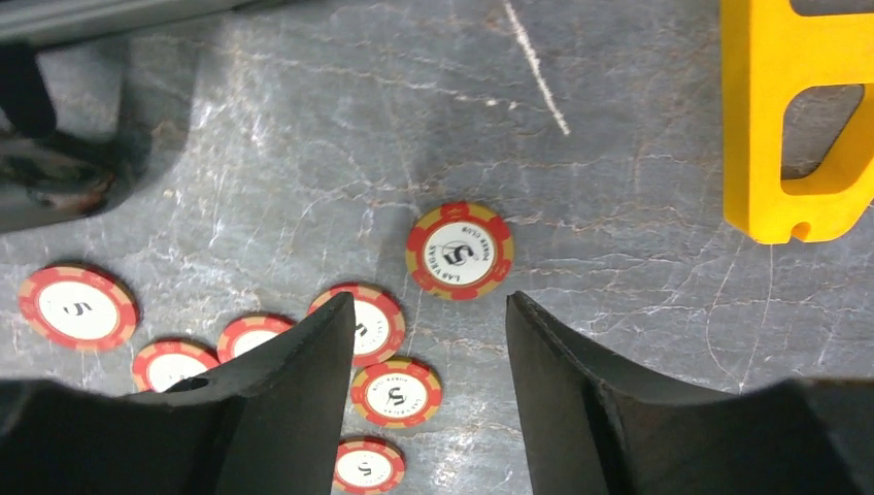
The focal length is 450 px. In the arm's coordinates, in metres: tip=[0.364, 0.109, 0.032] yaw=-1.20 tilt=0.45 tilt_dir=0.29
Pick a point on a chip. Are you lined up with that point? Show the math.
Chip: at (460, 242)
Where the gripper would land: (428, 270)
Gap right in the picture: about 0.011 m
Gap up in the picture: about 0.012 m
Picture right, in the arm's axes = (cos(yaw), sin(yaw)) = (cos(-1.20), sin(-1.20)) = (0.362, -0.932)
Picture up, in the arm's axes = (-sin(yaw), cos(yaw)) = (0.932, 0.362)
Move = gap right * picture right + gap up * picture up = 0.011 * (0.362, -0.932) + 0.012 * (0.932, 0.362) = (0.015, -0.006) m
Goal = tip + move = (0.364, 0.109) + (0.015, -0.006) = (0.379, 0.103) m
Distance to move = sqrt(0.015^2 + (-0.006)^2) = 0.016 m
Lined up (within 0.02 m)? 0.016 < 0.02, so yes
